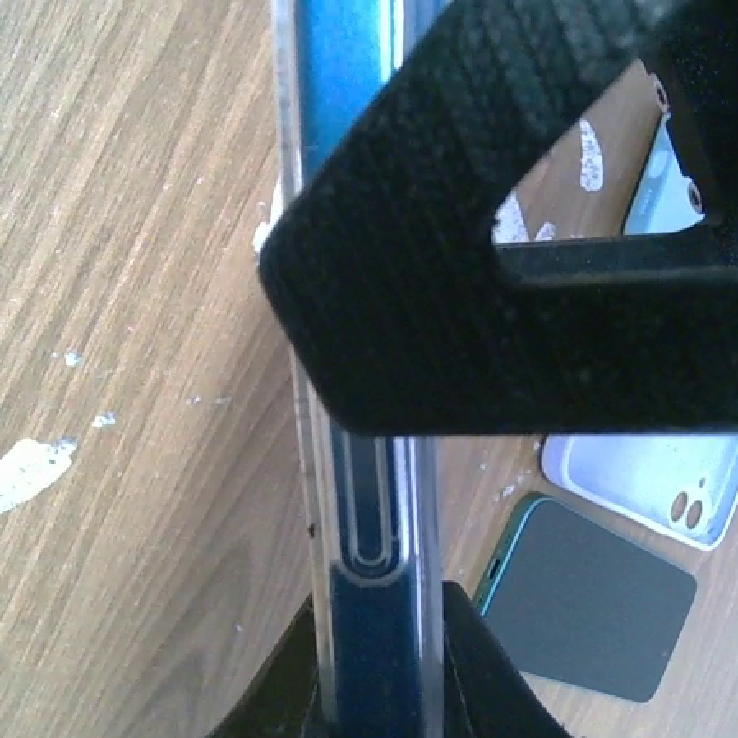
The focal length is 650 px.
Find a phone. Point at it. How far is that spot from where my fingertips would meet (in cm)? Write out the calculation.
Where the fingertips would meet: at (383, 618), depth ≈ 9.6 cm
Phone: at (584, 608), depth ≈ 28.6 cm
Forward = object depth - fingertip depth = 28.6 - 9.6 = 19.0 cm
Right of the fingertips ≈ 9.0 cm
Down from the fingertips ≈ 6.2 cm
Straight-line distance = √(forward² + right² + down²) = √(19.0² + 9.0² + 6.2²) = 21.9 cm
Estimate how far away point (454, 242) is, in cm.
4.3
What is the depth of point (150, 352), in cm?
16.9
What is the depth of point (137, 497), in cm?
17.4
